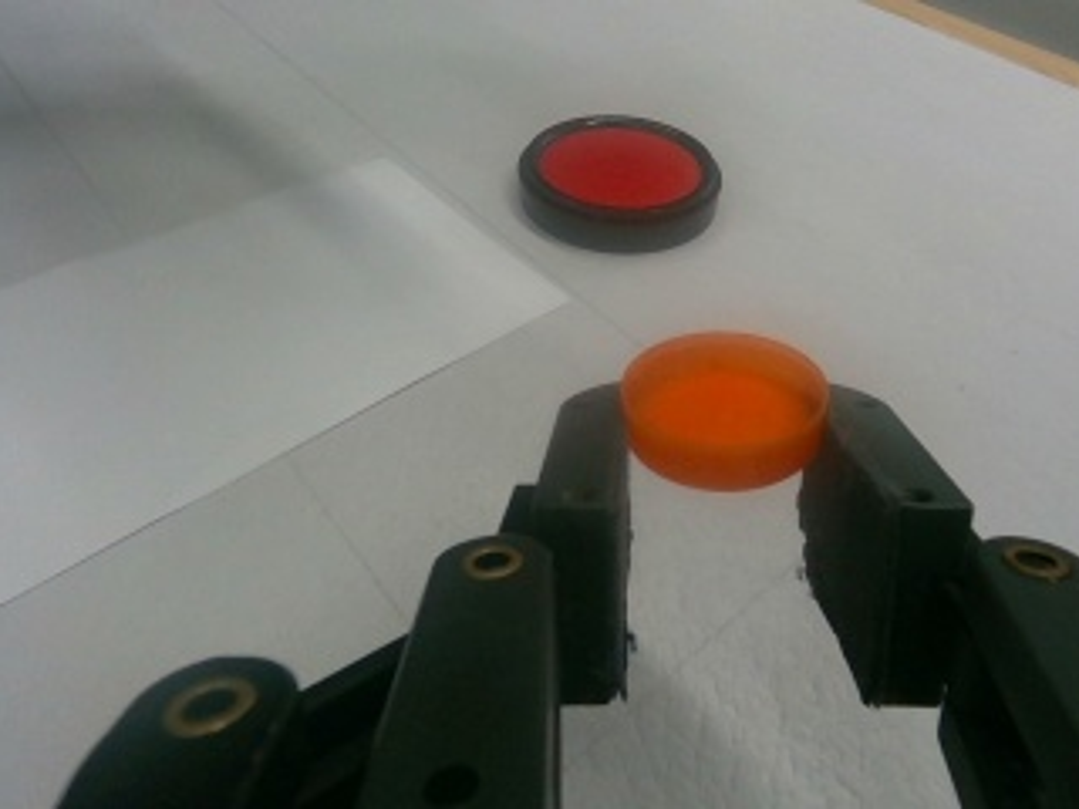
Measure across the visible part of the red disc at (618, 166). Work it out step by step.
Real span ≈ 5.4 cm
Endpoints: (541, 166), (699, 166)
Apparent span = 699 - 541 = 158 px
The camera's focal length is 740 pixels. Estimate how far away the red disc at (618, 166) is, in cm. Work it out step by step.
Depth = focal length * real span / apparent span = 740 * 5.4 / 158 = 25.3 cm
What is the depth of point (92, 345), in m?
0.190
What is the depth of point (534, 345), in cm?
20.4
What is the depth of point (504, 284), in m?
0.221
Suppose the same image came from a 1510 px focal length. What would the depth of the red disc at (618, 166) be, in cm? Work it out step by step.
Depth = focal length * real span / apparent span = 1510 * 5.4 / 158 = 51.6 cm
